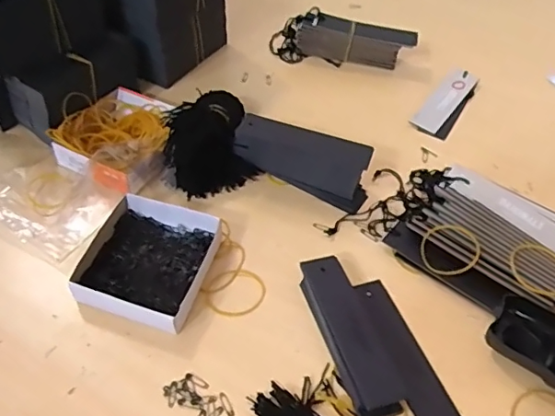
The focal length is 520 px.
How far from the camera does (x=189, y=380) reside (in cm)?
38.8

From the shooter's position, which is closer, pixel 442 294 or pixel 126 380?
pixel 126 380

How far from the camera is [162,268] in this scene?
1.452 ft

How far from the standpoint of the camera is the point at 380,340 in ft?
1.366

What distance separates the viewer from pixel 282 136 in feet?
1.659

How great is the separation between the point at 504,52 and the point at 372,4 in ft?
0.638

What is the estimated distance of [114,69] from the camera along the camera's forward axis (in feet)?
1.810

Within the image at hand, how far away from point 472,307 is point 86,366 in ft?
1.026

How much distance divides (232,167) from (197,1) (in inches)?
8.14

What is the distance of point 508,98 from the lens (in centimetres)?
63.7

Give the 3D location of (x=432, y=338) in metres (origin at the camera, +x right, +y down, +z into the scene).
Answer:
(0.123, 0.104, 0.422)

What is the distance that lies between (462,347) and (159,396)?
0.238m

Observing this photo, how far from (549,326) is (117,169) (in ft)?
1.295

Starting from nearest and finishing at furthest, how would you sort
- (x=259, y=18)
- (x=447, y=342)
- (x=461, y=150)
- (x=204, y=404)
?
1. (x=204, y=404)
2. (x=447, y=342)
3. (x=461, y=150)
4. (x=259, y=18)

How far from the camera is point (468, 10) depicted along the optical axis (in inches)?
30.02

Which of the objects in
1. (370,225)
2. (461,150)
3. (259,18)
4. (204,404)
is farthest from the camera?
(259,18)

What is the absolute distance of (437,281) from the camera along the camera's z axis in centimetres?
44.8

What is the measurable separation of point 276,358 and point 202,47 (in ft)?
1.306

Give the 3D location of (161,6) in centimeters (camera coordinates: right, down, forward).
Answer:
(-12.1, -21.0, 53.3)

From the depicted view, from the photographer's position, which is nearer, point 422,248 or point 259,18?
point 422,248

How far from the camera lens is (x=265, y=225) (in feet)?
1.623

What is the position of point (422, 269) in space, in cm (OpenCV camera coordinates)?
(12.5, 5.3, 45.7)

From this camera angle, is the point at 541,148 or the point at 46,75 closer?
the point at 46,75
